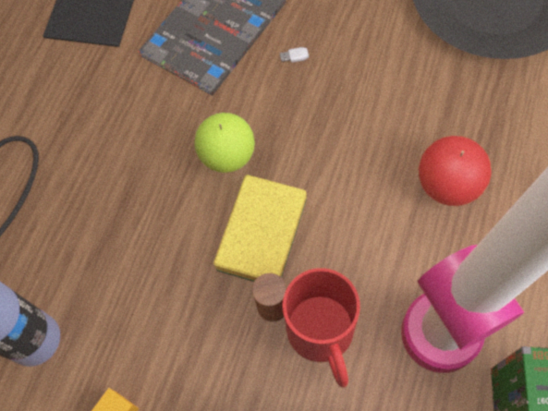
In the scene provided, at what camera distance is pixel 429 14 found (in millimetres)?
883

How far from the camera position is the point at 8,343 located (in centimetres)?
65.6

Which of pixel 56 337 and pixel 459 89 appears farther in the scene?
pixel 459 89

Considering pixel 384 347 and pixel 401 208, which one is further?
pixel 401 208

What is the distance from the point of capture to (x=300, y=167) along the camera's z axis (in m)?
0.822

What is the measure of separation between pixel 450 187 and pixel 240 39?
0.342 metres

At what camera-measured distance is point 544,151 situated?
815 mm

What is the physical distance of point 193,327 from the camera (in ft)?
2.470

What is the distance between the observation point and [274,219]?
771 mm

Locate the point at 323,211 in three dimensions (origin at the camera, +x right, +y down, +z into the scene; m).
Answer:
(0.058, 0.008, 0.799)

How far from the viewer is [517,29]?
2.888ft

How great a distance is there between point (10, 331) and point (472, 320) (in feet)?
1.376

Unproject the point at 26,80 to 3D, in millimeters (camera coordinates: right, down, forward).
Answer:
(-323, -163, 891)

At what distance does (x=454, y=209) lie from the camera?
0.792m

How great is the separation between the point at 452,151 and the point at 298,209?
18.1 centimetres

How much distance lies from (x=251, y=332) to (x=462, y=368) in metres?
0.226

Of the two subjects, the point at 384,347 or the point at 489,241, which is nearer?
the point at 489,241

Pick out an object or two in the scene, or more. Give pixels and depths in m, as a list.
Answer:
- cube [114,407]: 0.693 m
- cylinder [269,296]: 0.689 m
- USB stick [294,54]: 0.876 m
